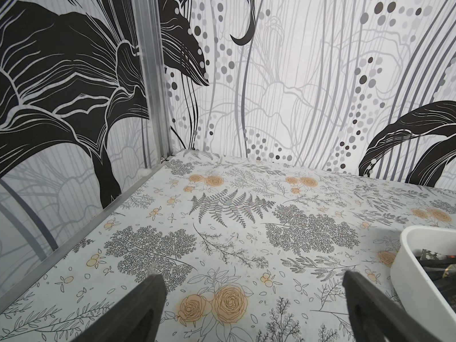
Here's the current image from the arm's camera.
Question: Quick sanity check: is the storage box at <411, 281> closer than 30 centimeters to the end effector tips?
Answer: yes

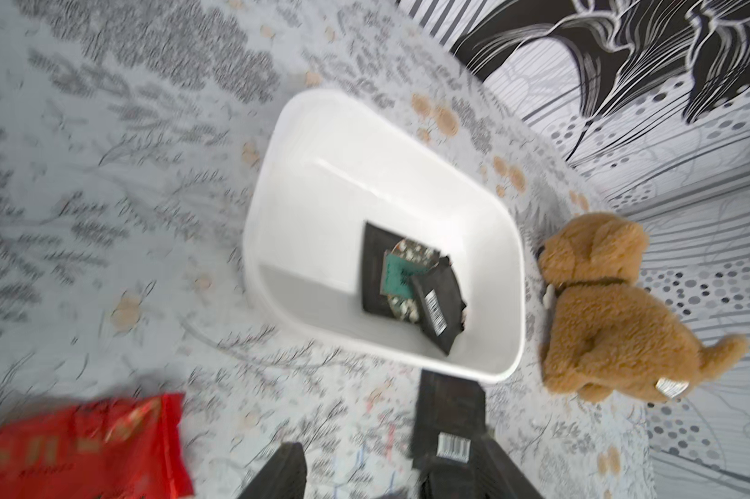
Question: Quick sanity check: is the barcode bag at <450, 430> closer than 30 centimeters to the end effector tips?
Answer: yes

